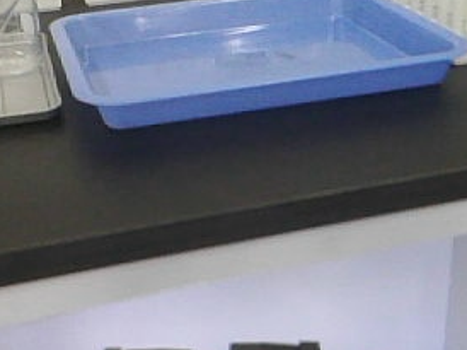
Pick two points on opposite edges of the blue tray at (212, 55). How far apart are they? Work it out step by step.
Real size ≈ 32.8 cm
Endpoints: (66, 75), (440, 25)
Size in pixels = √((440 − 66)² + (75 − 25)²) = 377 px
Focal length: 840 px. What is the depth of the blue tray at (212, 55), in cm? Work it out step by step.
Distance from the camera = focal length × real size ÷ size in pixels = 840 × 32.8 ÷ 377 = 73.1 cm
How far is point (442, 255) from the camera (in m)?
1.085
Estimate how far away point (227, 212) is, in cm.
52.6
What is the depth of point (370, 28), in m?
0.830
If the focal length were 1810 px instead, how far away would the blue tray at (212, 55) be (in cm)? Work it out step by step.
Distance from the camera = focal length × real size ÷ size in pixels = 1810 × 32.8 ÷ 377 = 157.5 cm
